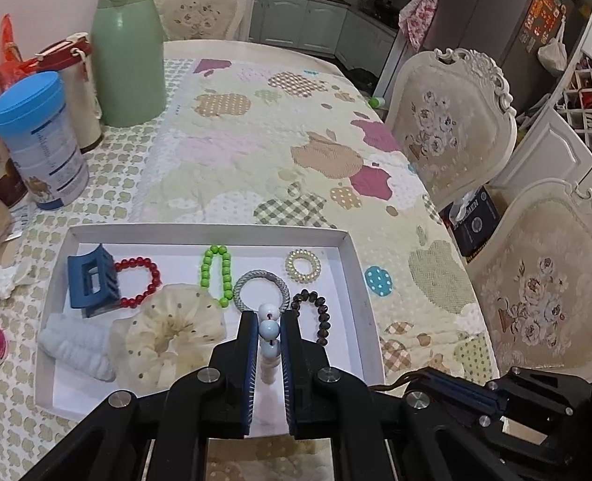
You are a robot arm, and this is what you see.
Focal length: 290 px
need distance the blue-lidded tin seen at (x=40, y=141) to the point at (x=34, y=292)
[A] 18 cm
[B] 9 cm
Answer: A
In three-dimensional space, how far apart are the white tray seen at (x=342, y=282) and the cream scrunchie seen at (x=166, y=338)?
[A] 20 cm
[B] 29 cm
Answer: A
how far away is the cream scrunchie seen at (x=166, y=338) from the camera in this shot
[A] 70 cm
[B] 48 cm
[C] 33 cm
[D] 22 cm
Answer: D
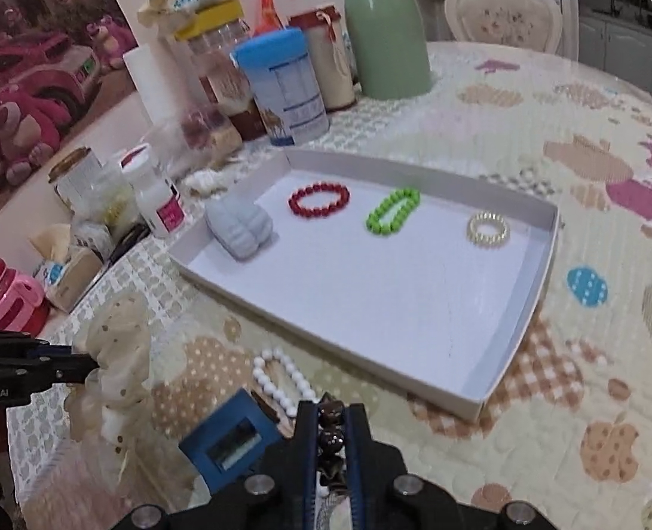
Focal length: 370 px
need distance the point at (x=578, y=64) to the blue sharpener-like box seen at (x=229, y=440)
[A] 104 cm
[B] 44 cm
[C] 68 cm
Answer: A
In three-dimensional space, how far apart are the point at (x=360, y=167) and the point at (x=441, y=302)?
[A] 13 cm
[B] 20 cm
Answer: B
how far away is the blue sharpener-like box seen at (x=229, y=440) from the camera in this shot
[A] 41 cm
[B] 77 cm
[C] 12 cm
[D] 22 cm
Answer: D
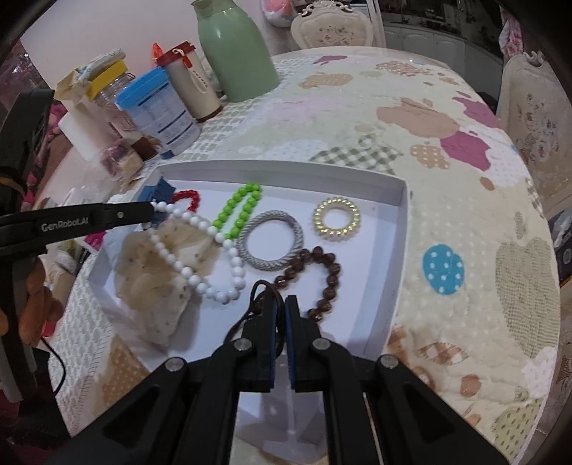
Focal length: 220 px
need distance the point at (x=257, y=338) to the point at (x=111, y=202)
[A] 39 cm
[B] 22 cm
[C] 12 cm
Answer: A
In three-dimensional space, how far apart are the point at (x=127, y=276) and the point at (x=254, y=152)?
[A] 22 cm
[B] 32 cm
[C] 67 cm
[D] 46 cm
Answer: A
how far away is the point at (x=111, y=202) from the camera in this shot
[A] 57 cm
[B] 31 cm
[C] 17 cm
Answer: B
